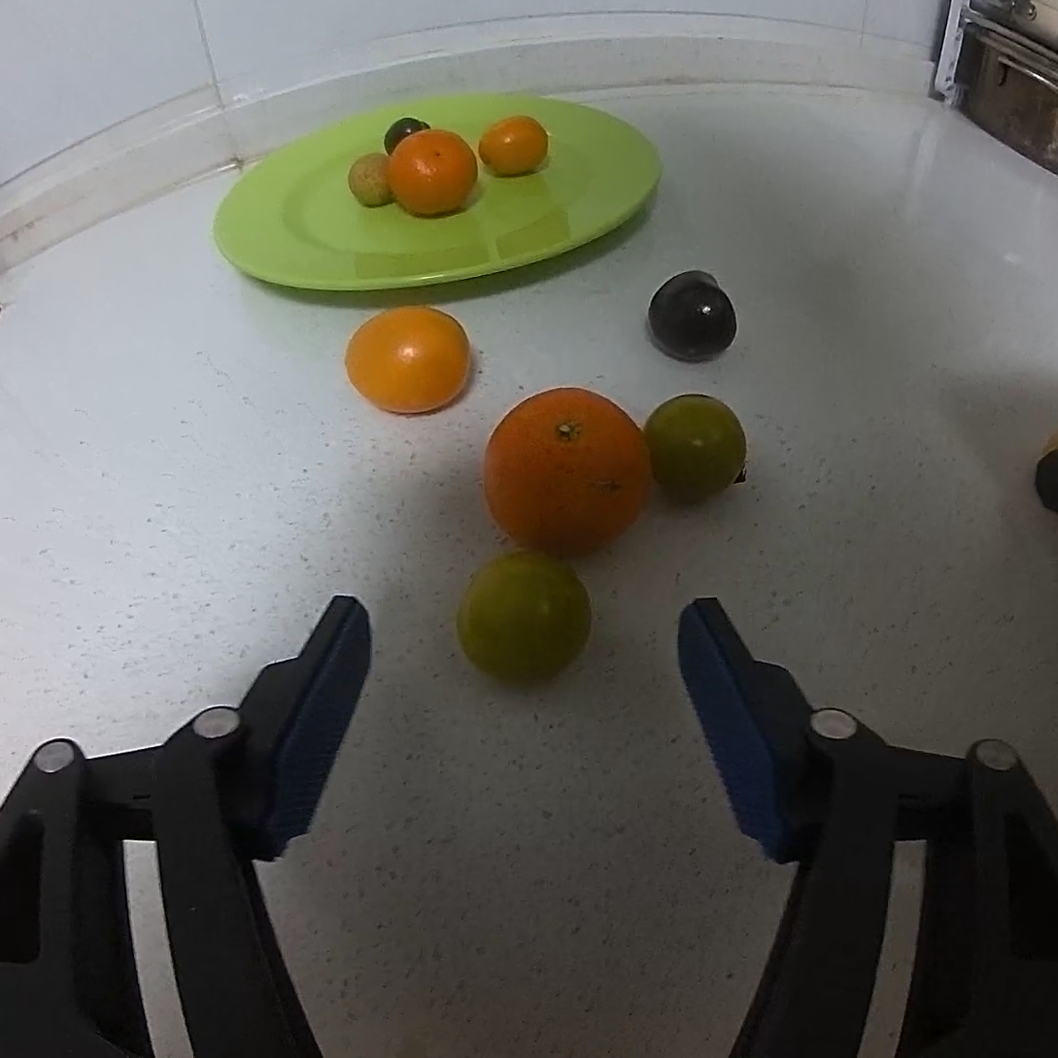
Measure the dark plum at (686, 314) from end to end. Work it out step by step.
Physical size ≈ 2.9 cm
Endpoints: (665, 282), (715, 357)
Apparent size = sqrt((715 - 665)^2 + (357 - 282)^2) = 90 px
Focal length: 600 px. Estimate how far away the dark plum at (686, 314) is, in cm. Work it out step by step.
Depth = focal length * physical size / apparent size = 600 * 2.9 / 90 = 19.3 cm
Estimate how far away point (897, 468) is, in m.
0.161
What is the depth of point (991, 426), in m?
0.170
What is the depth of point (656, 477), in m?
0.149
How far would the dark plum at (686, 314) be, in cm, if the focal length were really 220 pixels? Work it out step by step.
Depth = focal length * physical size / apparent size = 220 * 2.9 / 90 = 7.1 cm
